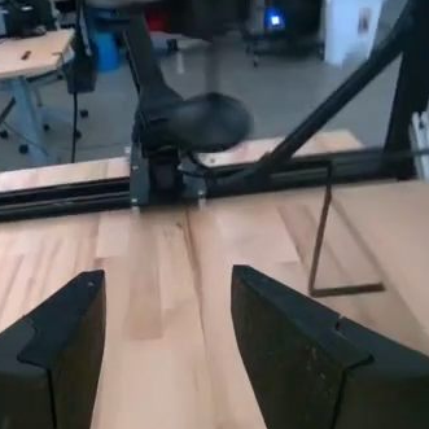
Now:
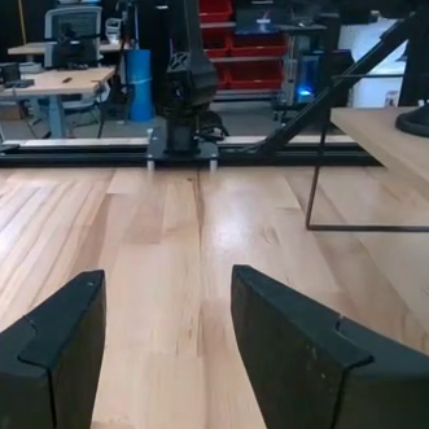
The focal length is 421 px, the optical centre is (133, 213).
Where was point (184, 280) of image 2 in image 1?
[196, 395]
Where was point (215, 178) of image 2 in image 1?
[206, 218]
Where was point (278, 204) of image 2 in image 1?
[276, 257]
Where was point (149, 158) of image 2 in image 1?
[134, 203]
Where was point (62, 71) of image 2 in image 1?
[19, 41]
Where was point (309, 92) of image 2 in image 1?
[280, 19]
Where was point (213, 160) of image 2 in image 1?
[201, 198]
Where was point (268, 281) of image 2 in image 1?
on the gripper
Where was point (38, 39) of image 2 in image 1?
out of view
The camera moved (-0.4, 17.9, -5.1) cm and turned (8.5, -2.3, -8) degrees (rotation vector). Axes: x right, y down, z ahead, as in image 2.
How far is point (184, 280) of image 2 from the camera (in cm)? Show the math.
Match in image 1: (196, 395)
Lens distortion: small
With the camera's turn undone = (196, 395) rotated by (-8.5, 2.3, 8) degrees = (186, 485)
Parallax in y = 485 − 280 = 205 px
Pixels from centre = 485 − 213 = 272 px
Depth = (focal length × move down − pixels from centre × move ahead) ÷ parallax = (421 × 17.9 − 272 × (-5.1)) ÷ 205 = (7535.9 − (-1387.2)) ÷ 205 = 8923.1 ÷ 205 = 43.5 cm
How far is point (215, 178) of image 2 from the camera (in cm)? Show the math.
Match in image 1: (206, 218)
Lens distortion: small
With the camera's turn undone = (206, 218) rotated by (-8.5, 2.3, 8) degrees = (219, 293)
Parallax in y = 293 − 178 = 115 px
Pixels from centre = 293 − 213 = 80 px
Depth = (focal length × move down − pixels from centre × move ahead) ÷ parallax = (421 × 17.9 − 80 × (-5.1)) ÷ 115 = (7535.9 − (-408)) ÷ 115 = 7943.9 ÷ 115 = 69.1 cm
